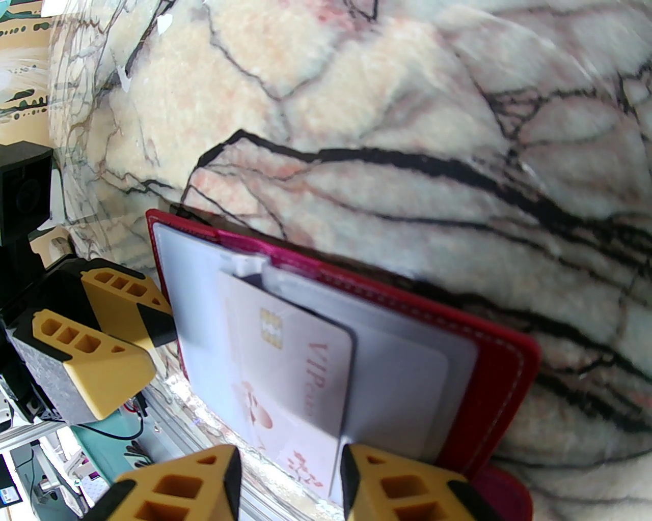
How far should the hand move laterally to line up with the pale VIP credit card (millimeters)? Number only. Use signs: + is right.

-3

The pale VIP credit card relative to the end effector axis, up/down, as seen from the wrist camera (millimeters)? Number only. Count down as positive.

-15

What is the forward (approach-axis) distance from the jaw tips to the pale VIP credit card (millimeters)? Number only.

17

